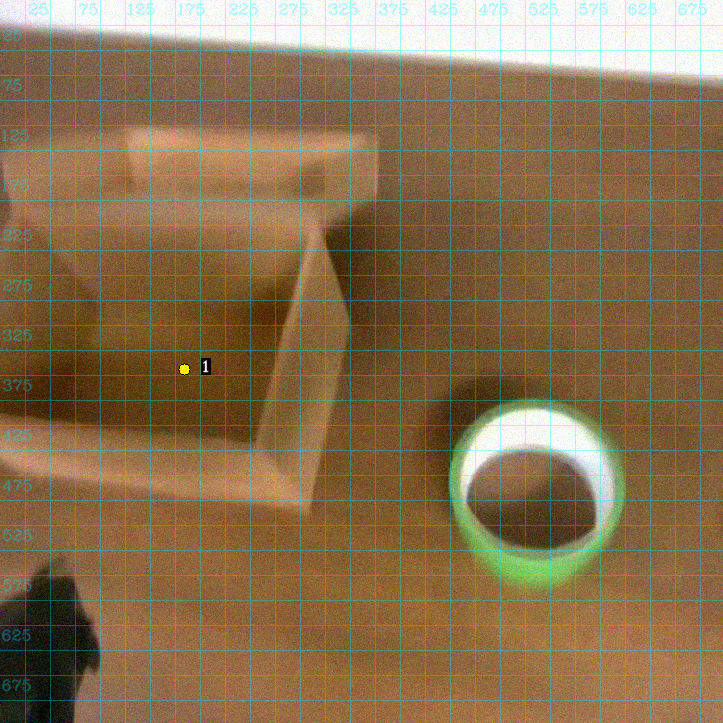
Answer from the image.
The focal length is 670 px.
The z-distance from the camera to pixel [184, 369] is 18.0 inches.
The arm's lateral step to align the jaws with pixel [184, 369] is 6.3 inches left.
